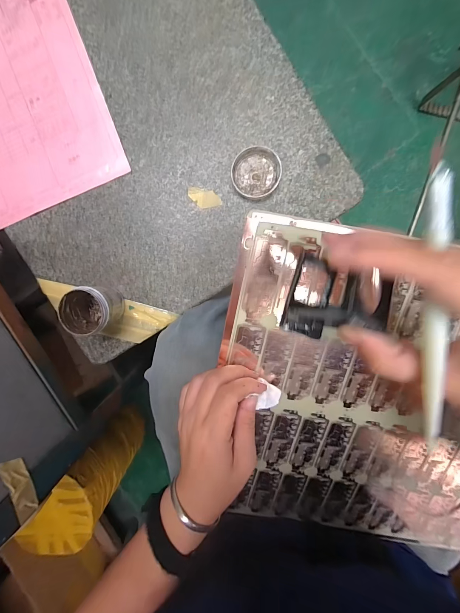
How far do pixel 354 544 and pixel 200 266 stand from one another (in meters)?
0.40

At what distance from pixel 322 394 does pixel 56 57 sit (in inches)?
19.84

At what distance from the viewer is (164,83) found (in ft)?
1.01

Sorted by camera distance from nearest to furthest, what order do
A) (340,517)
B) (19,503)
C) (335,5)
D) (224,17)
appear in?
1. (19,503)
2. (224,17)
3. (340,517)
4. (335,5)

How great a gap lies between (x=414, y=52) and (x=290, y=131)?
762 millimetres

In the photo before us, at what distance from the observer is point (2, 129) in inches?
12.46

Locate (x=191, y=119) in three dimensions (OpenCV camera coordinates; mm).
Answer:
(-49, -228, 314)

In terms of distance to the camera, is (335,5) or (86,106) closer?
(86,106)

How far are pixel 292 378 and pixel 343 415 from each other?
7.4 cm

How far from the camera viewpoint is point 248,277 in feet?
0.80

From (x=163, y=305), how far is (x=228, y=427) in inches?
7.17

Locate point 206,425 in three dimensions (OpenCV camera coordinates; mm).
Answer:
(-21, 98, 226)

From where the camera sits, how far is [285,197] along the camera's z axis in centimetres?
32.6

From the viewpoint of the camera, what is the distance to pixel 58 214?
334 millimetres

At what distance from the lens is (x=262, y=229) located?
23.0cm

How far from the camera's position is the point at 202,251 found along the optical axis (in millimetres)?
339

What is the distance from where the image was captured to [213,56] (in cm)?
30.3

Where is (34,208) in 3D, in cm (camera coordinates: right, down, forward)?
(-26.0, -13.1, 33.1)

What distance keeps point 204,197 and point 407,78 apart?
0.81 meters

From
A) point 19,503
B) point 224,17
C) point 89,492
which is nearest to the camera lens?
point 19,503

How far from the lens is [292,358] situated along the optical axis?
0.27m

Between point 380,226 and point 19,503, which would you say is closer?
point 19,503

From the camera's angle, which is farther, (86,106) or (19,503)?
(86,106)
